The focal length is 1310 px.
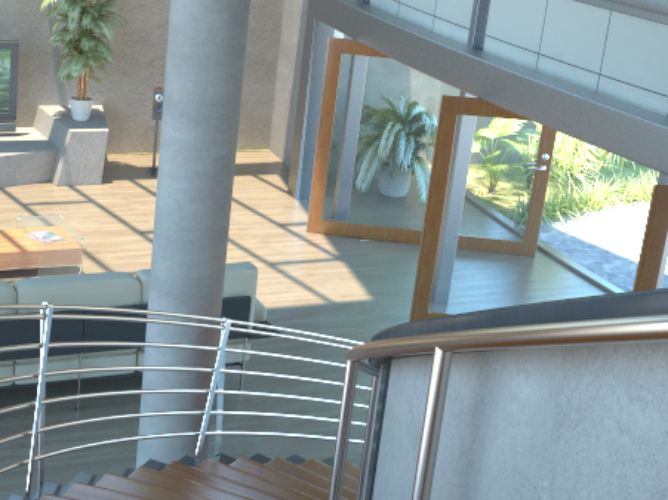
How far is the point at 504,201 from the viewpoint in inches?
427

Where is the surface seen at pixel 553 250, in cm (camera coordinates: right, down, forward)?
(179, 1, 1102)

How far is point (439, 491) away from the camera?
3035 mm

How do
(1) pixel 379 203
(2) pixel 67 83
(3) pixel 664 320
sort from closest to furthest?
(3) pixel 664 320, (1) pixel 379 203, (2) pixel 67 83

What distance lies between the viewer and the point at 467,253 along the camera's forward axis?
10962 mm

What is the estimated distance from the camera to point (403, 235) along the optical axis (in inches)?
524

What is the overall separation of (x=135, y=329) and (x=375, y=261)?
4.22m

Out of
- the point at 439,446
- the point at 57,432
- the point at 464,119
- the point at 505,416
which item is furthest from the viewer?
the point at 464,119

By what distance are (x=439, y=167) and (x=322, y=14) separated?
3.53 meters

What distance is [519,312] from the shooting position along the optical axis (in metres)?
2.53

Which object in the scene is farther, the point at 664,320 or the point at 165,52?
the point at 165,52

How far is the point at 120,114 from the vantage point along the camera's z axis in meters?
15.2

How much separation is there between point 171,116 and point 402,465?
3304 millimetres

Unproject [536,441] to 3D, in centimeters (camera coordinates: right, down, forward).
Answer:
(38, 37, 254)

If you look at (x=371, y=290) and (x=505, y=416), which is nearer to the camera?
(x=505, y=416)

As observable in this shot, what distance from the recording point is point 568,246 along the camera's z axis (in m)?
11.0

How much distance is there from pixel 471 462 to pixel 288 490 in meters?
3.59

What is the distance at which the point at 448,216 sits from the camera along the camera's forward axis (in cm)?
1084

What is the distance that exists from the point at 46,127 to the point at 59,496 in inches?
397

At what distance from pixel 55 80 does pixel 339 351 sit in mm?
5996

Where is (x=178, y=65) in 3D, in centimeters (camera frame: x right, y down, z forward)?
(-74, -88, 621)

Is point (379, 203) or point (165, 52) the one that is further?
point (165, 52)

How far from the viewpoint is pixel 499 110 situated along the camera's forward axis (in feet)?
34.7
